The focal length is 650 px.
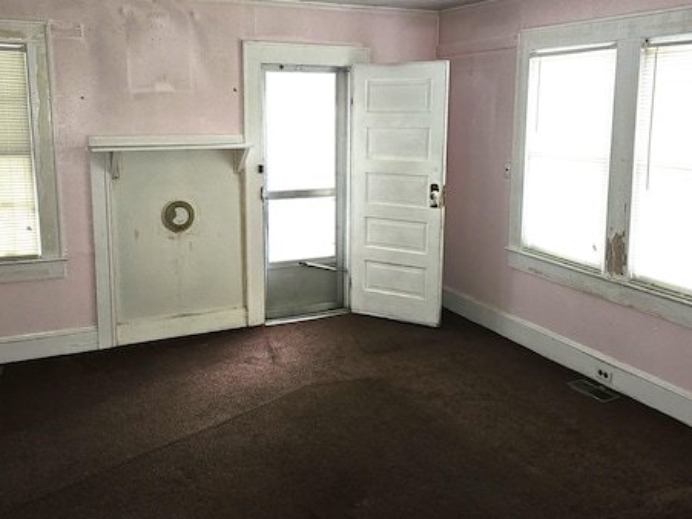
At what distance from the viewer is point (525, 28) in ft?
14.7

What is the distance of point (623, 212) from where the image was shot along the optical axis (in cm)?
388

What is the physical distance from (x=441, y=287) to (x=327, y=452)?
2127 mm

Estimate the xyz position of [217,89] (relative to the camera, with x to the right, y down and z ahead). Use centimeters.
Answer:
(-93, -123, 463)

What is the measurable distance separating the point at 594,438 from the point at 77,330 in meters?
3.37

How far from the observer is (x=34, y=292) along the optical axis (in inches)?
172

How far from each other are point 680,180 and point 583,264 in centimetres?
87

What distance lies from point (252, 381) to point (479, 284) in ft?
6.81

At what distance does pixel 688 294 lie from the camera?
3593 mm

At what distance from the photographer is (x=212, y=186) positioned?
15.8 ft

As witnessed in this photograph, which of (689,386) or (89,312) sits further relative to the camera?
(89,312)

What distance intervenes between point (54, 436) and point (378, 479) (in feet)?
5.65

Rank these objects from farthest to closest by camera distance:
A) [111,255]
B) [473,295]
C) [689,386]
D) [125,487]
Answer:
[473,295] > [111,255] > [689,386] > [125,487]

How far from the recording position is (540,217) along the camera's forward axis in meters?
4.58

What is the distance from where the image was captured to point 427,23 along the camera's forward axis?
5344mm

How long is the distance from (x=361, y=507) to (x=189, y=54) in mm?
3210

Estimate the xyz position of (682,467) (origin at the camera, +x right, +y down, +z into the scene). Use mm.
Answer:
(1620, 998, 3233)

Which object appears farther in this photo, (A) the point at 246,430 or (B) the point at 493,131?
(B) the point at 493,131

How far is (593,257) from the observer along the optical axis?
165 inches

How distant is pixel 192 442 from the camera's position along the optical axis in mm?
3387

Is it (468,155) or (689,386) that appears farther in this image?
(468,155)

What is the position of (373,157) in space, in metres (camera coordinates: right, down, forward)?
(0.22, -0.81, 5.10)

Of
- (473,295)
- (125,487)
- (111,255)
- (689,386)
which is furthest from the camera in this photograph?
(473,295)
